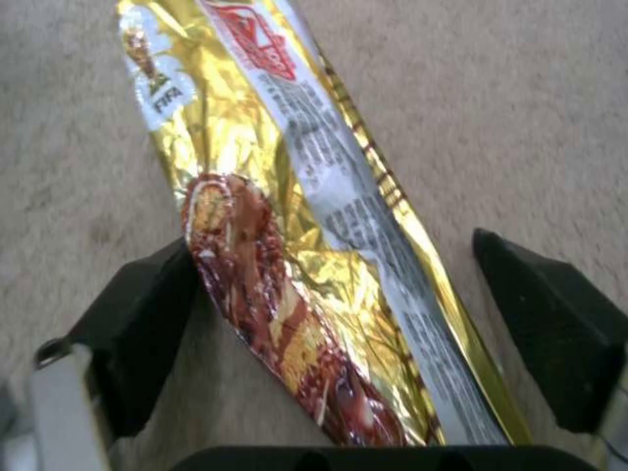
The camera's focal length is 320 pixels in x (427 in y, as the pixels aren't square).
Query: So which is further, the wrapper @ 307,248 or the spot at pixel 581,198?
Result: The spot at pixel 581,198.
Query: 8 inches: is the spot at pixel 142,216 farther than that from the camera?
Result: Nope.
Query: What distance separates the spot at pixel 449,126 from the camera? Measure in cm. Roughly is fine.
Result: 14 centimeters.
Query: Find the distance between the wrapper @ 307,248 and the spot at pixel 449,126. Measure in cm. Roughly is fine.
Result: 8 centimeters.
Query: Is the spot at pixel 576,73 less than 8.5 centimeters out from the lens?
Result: Nope.
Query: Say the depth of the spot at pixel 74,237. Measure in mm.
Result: 117 millimeters.
